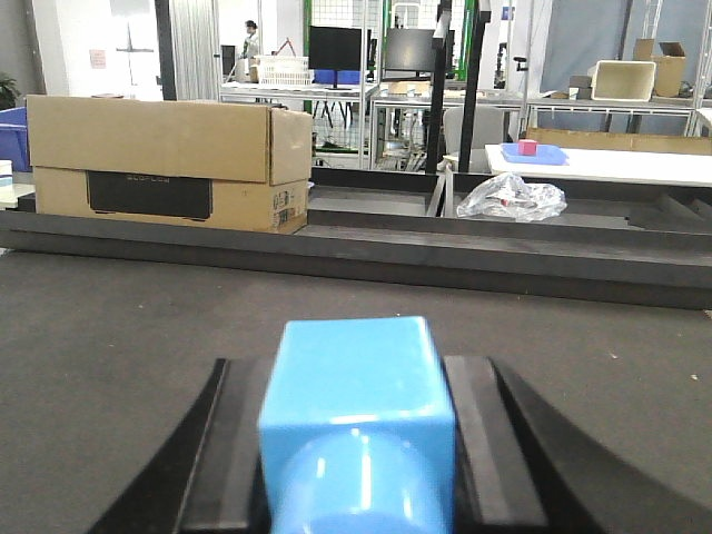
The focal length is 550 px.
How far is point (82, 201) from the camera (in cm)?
101.0
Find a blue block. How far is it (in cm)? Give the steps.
Location: (356, 391)
Edge pixels: (259, 424), (456, 424)
Size in pixels = 456 - 259 = 197 px
Real size: about 3.0 cm
Distance from the camera = focal length * real size / size in pixels = 550 * 3.0 / 197 = 8.4 cm
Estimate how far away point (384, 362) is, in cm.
9.8
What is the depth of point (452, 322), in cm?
81.0
